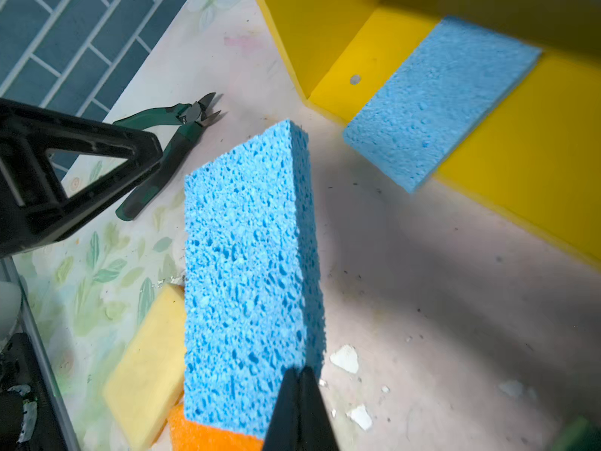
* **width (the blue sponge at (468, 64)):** 76 millimetres
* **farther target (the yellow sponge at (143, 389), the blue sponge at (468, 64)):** the yellow sponge
